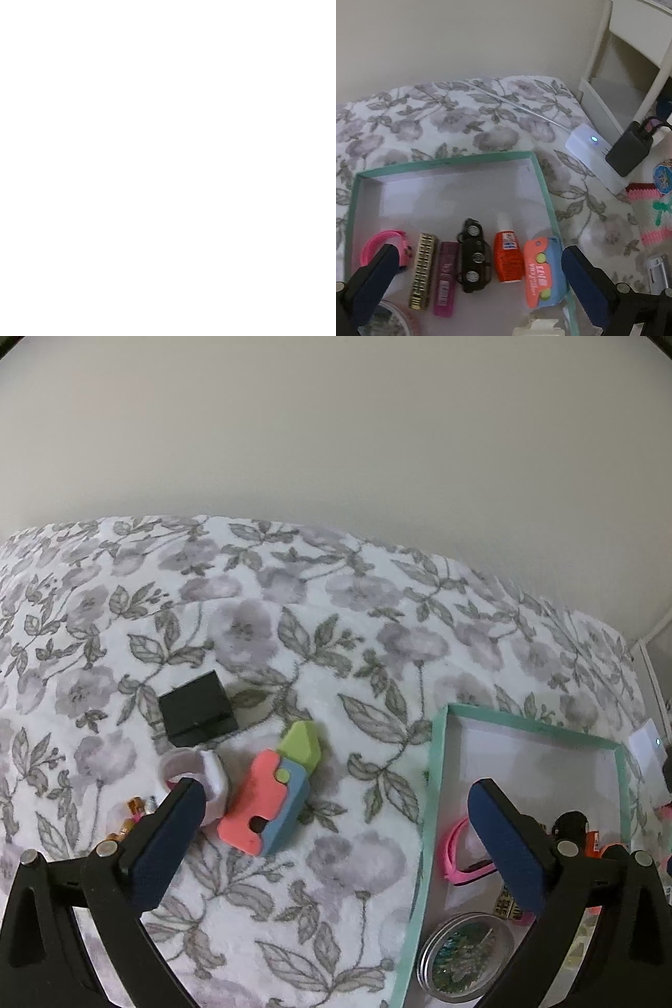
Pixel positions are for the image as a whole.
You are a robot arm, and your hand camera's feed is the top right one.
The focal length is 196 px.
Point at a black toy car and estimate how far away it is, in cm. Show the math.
Position in the image: (473, 255)
Endpoints: (461, 256), (491, 255)
Apparent span = √((491 - 461)² + (256 - 255)²) = 30 px
True span ≈ 2.9 cm
Depth = focal length × true span / apparent span = 196 × 2.9 / 30 = 18.9 cm
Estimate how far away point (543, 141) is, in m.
0.283
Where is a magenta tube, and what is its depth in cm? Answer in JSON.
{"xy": [446, 277], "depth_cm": 17.9}
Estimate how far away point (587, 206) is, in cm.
23.1
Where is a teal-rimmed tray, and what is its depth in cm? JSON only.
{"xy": [545, 186], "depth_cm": 21.1}
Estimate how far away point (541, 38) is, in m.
0.306
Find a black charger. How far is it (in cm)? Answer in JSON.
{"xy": [629, 151], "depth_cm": 18.8}
